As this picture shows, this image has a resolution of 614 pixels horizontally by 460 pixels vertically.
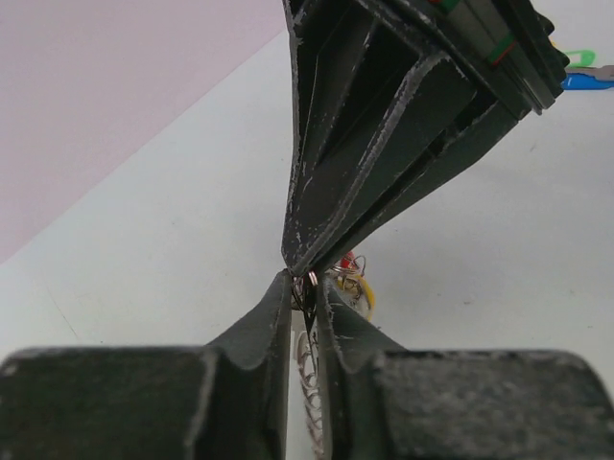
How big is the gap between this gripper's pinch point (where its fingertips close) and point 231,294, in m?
0.210

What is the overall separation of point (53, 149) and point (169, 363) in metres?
0.632

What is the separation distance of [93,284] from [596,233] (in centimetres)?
48.6

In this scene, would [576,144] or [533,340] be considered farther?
[576,144]

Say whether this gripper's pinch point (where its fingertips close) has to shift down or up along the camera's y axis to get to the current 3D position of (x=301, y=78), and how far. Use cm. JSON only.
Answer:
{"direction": "up", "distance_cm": 7.1}

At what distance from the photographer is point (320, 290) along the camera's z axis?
11.9cm

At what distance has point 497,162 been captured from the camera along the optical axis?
0.331 m

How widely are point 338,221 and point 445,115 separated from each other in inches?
1.69

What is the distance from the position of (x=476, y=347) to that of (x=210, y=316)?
0.718 ft

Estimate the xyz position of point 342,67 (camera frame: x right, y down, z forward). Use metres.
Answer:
(0.010, -0.050, 0.114)

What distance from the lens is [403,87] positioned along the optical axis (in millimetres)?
93

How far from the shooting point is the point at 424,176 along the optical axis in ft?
0.398

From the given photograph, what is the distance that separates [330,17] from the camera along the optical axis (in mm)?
123

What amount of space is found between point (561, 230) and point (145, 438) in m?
0.312

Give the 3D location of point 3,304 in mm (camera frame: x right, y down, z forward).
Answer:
(-390, 91, 472)

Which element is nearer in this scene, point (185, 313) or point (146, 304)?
point (185, 313)

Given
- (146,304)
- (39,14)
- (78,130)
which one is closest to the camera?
(146,304)

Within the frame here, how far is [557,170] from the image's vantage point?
11.96 inches

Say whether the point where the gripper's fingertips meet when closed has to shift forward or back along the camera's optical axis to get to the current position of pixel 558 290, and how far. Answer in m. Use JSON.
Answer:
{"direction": "forward", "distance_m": 0.097}

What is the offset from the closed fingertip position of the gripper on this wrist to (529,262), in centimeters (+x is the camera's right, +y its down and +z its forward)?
(15.8, 0.3, 11.5)

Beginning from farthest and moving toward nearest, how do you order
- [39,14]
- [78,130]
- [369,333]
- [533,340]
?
[78,130] > [39,14] > [533,340] > [369,333]

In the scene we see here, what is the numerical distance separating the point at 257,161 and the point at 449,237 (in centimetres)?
26.1

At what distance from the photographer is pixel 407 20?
0.092 meters

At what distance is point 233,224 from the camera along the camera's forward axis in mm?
406

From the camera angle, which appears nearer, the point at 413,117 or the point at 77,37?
the point at 413,117

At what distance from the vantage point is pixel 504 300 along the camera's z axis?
10.02 inches

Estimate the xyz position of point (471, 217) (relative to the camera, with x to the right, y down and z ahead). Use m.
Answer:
(0.132, -0.013, 0.305)
